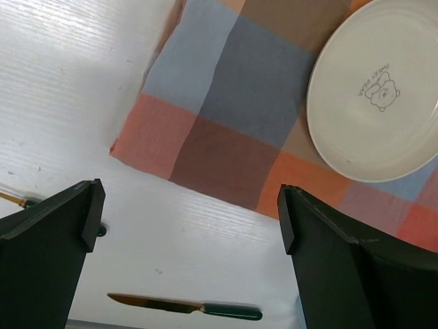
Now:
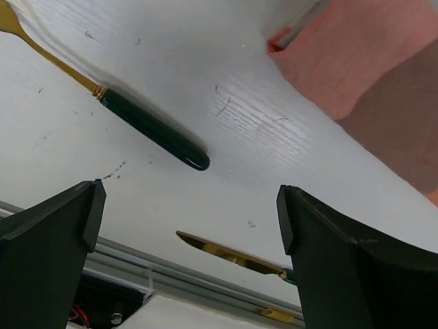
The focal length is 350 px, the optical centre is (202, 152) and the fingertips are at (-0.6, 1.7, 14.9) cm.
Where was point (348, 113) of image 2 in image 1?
[171, 173]
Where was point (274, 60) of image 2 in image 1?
[114, 156]
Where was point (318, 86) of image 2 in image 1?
[147, 163]
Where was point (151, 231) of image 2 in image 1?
[90, 301]
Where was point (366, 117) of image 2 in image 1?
[185, 172]
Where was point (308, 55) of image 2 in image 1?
[131, 149]
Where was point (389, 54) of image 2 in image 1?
[177, 136]
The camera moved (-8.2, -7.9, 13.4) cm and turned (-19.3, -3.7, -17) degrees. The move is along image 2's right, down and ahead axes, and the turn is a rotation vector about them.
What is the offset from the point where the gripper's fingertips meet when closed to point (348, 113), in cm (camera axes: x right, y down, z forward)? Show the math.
Same point in image 1: (171, 173)
Lens distortion: small
Corrected for the turn = (171, 173) rotated by (19.3, 3.7, 17) degrees = (206, 47)
Disparity in x = 206 − 348 = -142 px
Pixels from centre = 206 − 202 = 4 px
Depth = (focal length × move right − pixels from centre × move ahead) / disparity = (350 × (-8.2) − 4 × 13.4) / (-142) = (-2870 − 53.6) / (-142) = -2923.6 / (-142) = 20.6 cm
Right of the camera = (x − centre x) × depth / focal length = (348 − 202) × 20.6 / 350 = 8.6 cm
Down from the camera = (y − centre y) × depth / focal length = (113 − 152) × 20.6 / 350 = -2.3 cm
Offset = (right, down, depth) − fingertips = (8.6, -2.3, 20.6) − (-0.6, 1.7, 14.9) = (9.2, -4.0, 5.7) cm
Between the fingers? no
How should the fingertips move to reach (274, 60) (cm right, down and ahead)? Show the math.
Same point in image 1: (114, 156)
Lens distortion: small
Corrected for the turn = (114, 156) rotated by (19.3, 3.7, 17) degrees = (153, 12)
Disparity in x = 153 − 274 = -121 px
Pixels from centre = 153 − 202 = -49 px
Depth = (focal length × move right − pixels from centre × move ahead) / disparity = (350 × (-8.2) − (-49) × 13.4) / (-121) = (-2870 − (-656.6)) / (-121) = -2213.4 / (-121) = 18.3 cm
Right of the camera = (x − centre x) × depth / focal length = (274 − 202) × 18.3 / 350 = 3.8 cm
Down from the camera = (y − centre y) × depth / focal length = (60 − 152) × 18.3 / 350 = -4.8 cm
Offset = (right, down, depth) − fingertips = (3.8, -4.8, 18.3) − (-0.6, 1.7, 14.9) = (4.4, -6.5, 3.4) cm
Between the fingers? no
